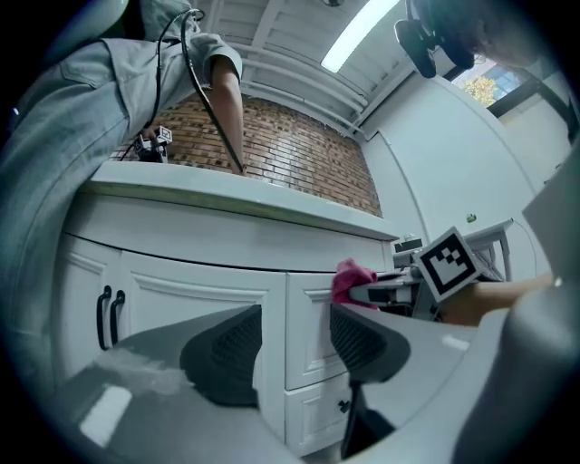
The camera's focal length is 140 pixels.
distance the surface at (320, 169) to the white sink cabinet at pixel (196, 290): 48.4 inches.
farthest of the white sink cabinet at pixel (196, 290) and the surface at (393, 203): The surface at (393, 203).
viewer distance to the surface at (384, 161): 54.0 inches.
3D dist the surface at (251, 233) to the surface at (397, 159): 71.2 inches.
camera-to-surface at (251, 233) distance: 9.1 inches.
